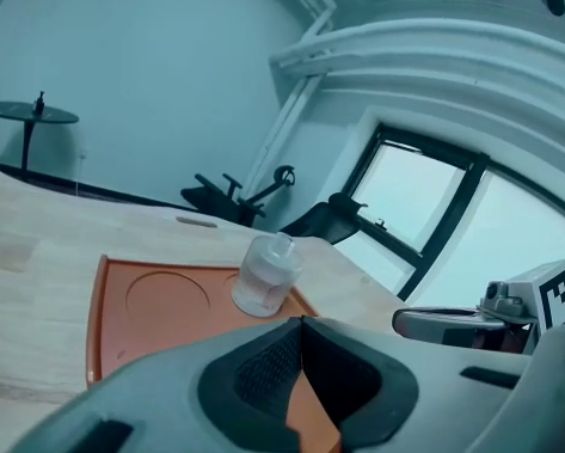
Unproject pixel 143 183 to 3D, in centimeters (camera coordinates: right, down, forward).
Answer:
(-139.6, -43.3, 156.8)

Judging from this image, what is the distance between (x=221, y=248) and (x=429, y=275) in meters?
1.307

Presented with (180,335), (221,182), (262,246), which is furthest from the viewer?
(221,182)

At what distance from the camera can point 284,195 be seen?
5.703 feet

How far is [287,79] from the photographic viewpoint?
1.747 meters

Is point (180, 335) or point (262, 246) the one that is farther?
point (262, 246)

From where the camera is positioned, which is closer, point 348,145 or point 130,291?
point 130,291

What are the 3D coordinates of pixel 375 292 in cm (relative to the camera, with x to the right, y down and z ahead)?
(35.3, 25.2, 61.5)

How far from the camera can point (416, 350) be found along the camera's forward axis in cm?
5.8

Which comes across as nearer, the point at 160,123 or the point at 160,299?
the point at 160,299

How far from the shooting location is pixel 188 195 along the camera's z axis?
1362 mm

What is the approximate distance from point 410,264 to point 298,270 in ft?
4.249

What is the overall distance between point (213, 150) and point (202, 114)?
1.242 feet

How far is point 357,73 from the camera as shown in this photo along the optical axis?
1178 millimetres

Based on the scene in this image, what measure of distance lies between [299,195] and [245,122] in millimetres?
1030

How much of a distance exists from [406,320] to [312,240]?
702mm

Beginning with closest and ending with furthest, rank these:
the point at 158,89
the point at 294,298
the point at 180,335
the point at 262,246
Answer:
the point at 180,335 < the point at 262,246 < the point at 294,298 < the point at 158,89

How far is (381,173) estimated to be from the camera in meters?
1.399

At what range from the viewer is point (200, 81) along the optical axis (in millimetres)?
1361

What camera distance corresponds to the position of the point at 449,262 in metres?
0.931

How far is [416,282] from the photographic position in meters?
1.003

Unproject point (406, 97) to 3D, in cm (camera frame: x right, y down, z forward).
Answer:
(91.0, -97.5, 100.6)

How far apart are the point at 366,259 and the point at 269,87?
2.012m
